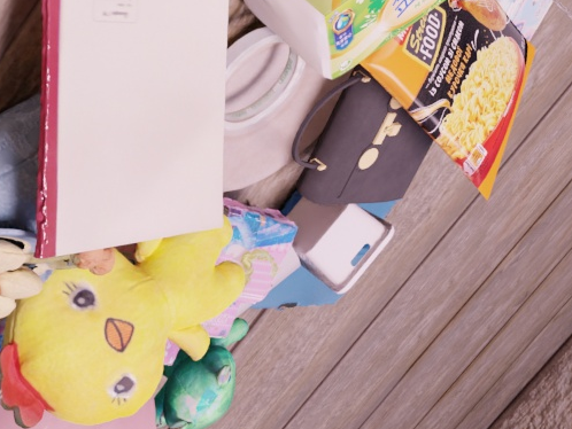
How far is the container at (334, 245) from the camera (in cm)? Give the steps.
Edges: (294, 204), (371, 263)
True size ~ 9.3 cm
Size in pixels = sqrt((371 - 294)**2 + (263 - 204)**2) = 97 px
Focal length ~ 1050 px
Depth = focal length * true size / size in pixels = 1050 * 9.3 / 97 = 100.7 cm
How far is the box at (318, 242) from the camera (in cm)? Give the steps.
Edges: (256, 307), (394, 201)
True size ~ 19.1 cm
Size in pixels = sqrt((394 - 256)**2 + (307 - 201)**2) = 174 px
Depth = focal length * true size / size in pixels = 1050 * 19.1 / 174 = 115.3 cm
